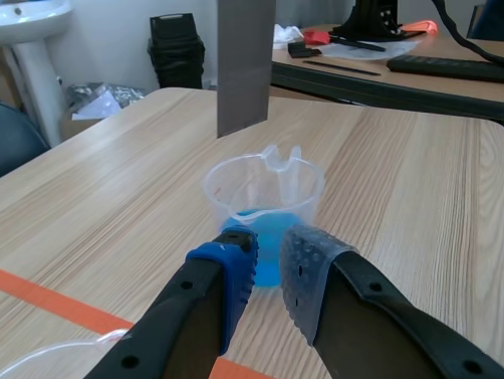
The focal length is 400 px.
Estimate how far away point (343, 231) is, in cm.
39.3
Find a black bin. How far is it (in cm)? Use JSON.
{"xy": [176, 45], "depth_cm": 228.3}
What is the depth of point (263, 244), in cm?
29.9
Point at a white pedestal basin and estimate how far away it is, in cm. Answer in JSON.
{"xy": [12, 20], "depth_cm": 193.0}
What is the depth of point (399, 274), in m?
0.341
